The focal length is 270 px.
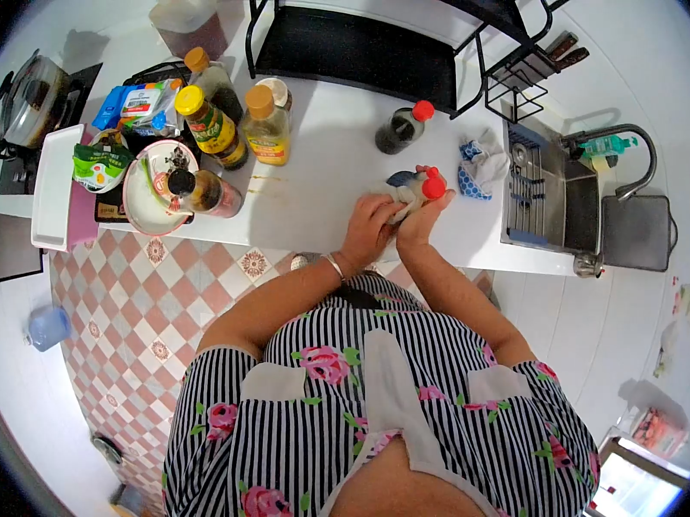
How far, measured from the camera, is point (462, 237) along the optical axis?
2.061 feet

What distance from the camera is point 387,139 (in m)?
0.468

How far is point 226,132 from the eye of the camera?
0.338 meters

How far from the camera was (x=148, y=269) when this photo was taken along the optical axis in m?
1.235

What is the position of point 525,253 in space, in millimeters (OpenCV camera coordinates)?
(541, -9, 665)

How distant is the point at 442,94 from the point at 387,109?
153 mm

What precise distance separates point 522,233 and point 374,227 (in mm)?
618

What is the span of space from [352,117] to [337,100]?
2.09 inches

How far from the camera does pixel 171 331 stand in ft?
4.107

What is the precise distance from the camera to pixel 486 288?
5.383 feet

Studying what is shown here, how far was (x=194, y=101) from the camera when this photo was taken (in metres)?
0.233

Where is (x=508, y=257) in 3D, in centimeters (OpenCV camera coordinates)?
(45.7, 0.2, 64.4)

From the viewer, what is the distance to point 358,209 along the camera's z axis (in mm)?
413

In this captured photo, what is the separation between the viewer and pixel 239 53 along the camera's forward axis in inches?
17.88

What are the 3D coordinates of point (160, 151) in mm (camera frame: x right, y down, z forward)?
(-354, -197, 383)
